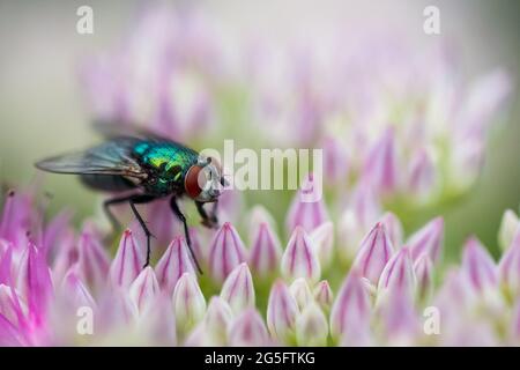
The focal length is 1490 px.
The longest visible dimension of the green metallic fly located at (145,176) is 1.0 cm.
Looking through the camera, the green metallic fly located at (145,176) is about 8.1 cm away.
